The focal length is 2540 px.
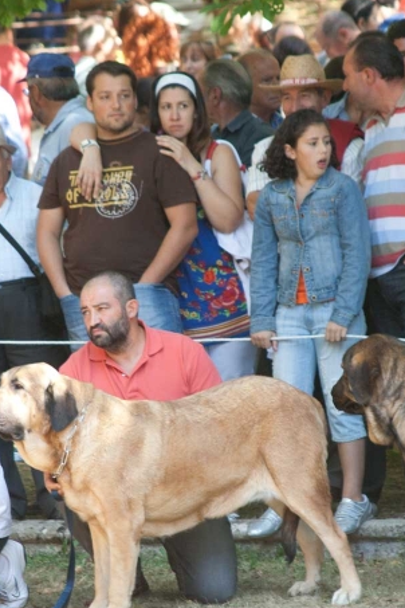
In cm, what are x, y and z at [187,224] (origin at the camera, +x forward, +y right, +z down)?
(1452, -9, -45)

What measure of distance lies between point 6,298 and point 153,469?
3.70 m

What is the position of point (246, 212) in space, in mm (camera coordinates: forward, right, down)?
(15272, 262, -549)

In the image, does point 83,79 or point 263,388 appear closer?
point 263,388

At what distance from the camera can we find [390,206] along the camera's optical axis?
1421cm

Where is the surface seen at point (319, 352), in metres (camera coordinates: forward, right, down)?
(13.93, 0.64, 0.27)

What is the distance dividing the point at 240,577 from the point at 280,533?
954 mm

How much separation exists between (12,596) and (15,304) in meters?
3.02

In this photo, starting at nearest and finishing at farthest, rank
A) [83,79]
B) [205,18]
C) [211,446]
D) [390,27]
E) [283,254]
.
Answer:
[211,446]
[283,254]
[390,27]
[83,79]
[205,18]

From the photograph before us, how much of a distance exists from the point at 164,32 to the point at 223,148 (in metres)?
6.97

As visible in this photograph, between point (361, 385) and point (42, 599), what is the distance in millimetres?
2235

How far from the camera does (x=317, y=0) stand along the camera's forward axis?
33133 millimetres

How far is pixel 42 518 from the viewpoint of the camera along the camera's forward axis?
617 inches

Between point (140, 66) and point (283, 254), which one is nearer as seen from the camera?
point (283, 254)

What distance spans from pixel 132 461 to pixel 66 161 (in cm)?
383

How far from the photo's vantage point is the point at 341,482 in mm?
15569

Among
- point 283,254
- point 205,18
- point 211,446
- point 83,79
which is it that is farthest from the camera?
point 205,18

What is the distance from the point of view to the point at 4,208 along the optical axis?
15474 mm

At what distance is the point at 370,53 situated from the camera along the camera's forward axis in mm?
14212

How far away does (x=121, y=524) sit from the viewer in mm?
11468

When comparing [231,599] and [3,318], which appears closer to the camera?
[231,599]

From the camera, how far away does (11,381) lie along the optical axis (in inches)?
437

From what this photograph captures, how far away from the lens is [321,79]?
15.5m
